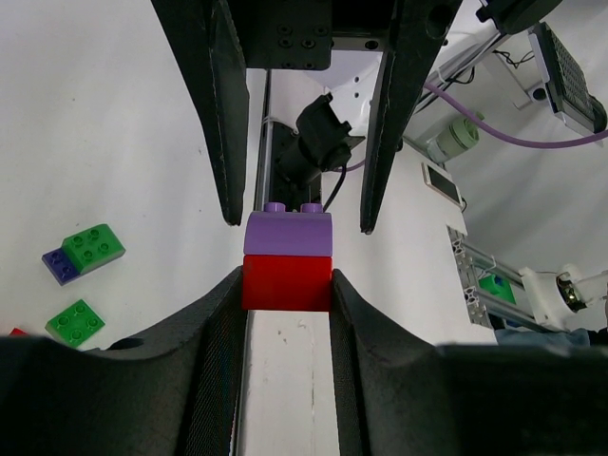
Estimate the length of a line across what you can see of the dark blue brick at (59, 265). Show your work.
True size ≈ 3.2 cm
Edges: (50, 252), (70, 280)
Size in the image = √((70 − 50)² + (280 − 252)²) = 34 px
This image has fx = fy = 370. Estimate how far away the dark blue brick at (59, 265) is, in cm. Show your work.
Depth = focal length × true size / size in the image = 370 × 3.2 / 34 = 34.8 cm
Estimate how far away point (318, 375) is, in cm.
47.0
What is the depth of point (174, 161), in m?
0.480
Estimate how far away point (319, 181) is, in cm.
66.0
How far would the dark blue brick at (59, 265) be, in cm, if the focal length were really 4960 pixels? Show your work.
Depth = focal length × true size / size in the image = 4960 × 3.2 / 34 = 466.8 cm
